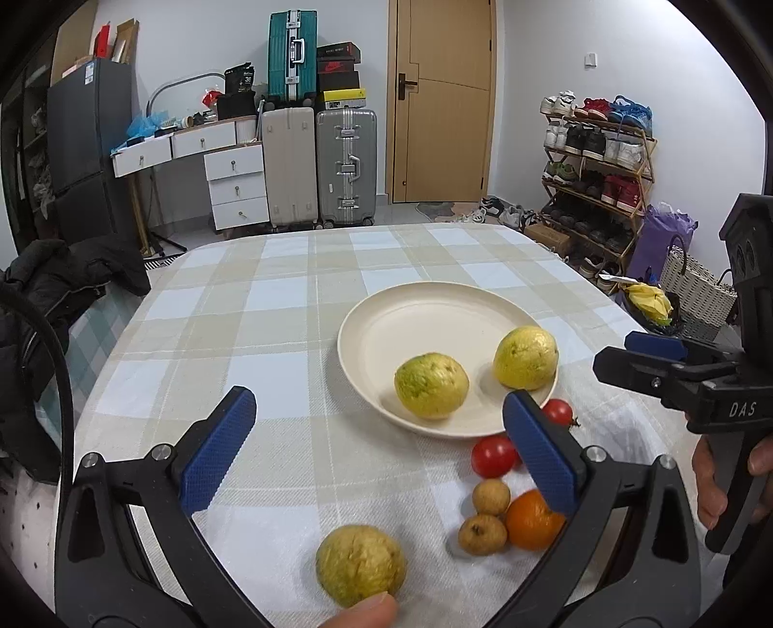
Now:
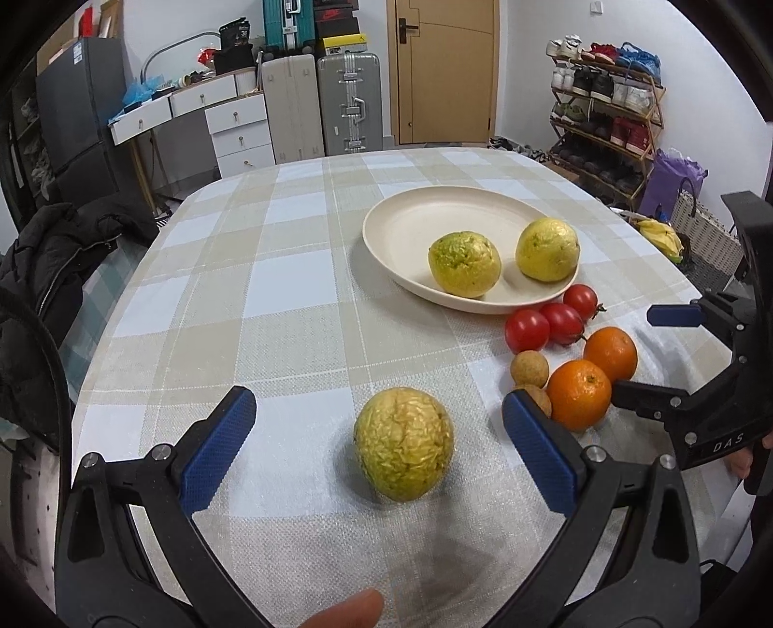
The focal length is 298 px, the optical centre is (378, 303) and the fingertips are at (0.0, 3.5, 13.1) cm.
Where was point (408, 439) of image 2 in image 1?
[360, 576]
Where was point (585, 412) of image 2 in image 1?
[539, 539]
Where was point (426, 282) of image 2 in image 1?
[393, 404]
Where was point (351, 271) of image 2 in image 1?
[325, 380]
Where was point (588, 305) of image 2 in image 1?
[562, 419]
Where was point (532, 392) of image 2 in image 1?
[487, 526]
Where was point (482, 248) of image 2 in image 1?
[443, 374]
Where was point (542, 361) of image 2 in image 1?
[503, 492]
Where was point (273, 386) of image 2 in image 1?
[246, 496]
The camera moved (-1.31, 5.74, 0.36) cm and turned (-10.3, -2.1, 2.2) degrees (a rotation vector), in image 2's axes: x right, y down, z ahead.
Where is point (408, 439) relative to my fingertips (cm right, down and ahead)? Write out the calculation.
Same point in image 1: (360, 576)
Lens distortion: too large to triangulate
Depth ≈ 12.1 cm
Right of the camera ≈ 1.3 cm
Down from the camera ≈ 6.0 cm
From the fingertips = (right, down, depth) − fingertips = (1.3, 6.0, 12.1) − (0.0, 3.5, 13.1) = (1.3, 2.5, -1.0) cm
Is that point where the fingertips would close? no
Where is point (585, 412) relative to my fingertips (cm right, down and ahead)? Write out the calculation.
Same point in image 1: (539, 539)
Lens distortion: too large to triangulate
Depth ≈ 14.2 cm
Right of the camera ≈ 12.8 cm
Down from the camera ≈ 6.7 cm
From the fingertips = (right, down, depth) − fingertips = (12.8, 6.7, 14.2) − (0.0, 3.5, 13.1) = (12.8, 3.2, 1.1) cm
Is that point where the fingertips would close? no
